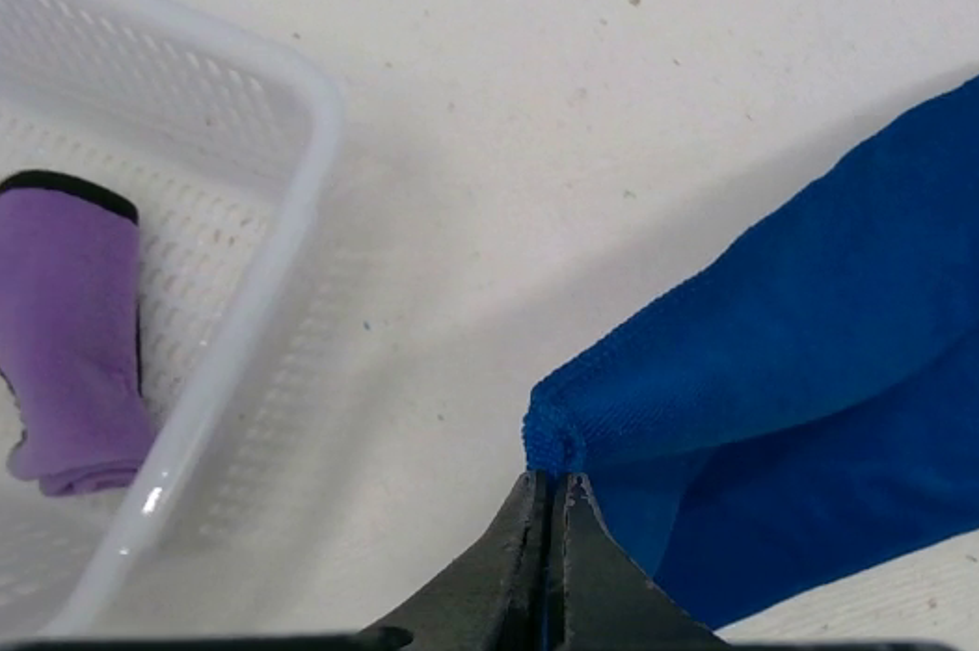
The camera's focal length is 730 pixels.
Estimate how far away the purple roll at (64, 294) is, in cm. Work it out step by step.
Real span ≈ 14.9 cm
Edges: (55, 173), (80, 494)
Span in pixels = sqrt((80 - 55)^2 + (494 - 173)^2) = 322 px
Distance = focal length * real span / span in pixels = 730 * 14.9 / 322 = 33.8 cm
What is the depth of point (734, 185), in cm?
40.8
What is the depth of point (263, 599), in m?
0.351
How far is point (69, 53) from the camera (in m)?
0.344
